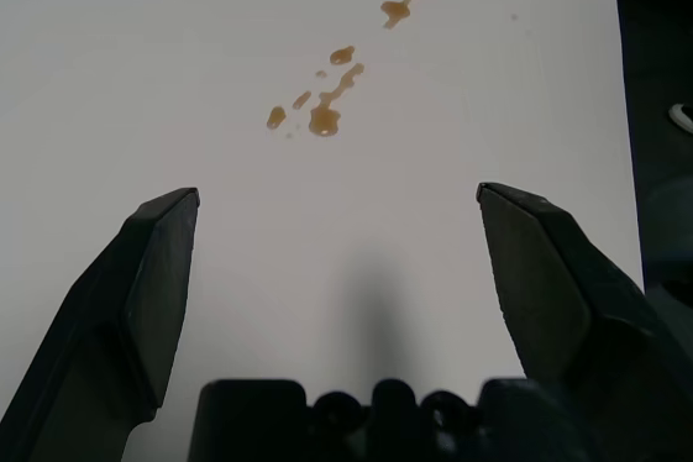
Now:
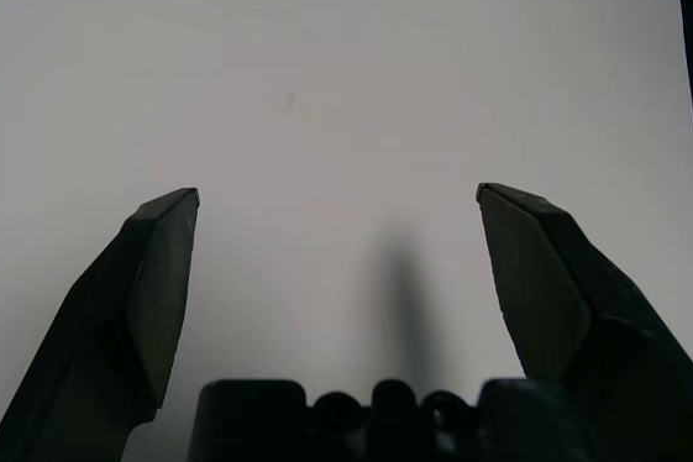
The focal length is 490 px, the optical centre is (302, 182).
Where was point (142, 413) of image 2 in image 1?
on the gripper
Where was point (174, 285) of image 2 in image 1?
on the gripper
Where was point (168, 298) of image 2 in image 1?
on the gripper
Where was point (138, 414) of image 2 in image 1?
on the gripper
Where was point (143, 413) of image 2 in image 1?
on the gripper
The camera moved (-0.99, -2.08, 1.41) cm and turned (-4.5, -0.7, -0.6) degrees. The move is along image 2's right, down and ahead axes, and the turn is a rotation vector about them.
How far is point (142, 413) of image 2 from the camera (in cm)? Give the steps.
Match in image 1: it moves with the camera, so can't triangulate
Depth ≈ 8.9 cm
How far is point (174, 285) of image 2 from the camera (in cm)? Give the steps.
Match in image 1: it moves with the camera, so can't triangulate
Depth ≈ 10.4 cm
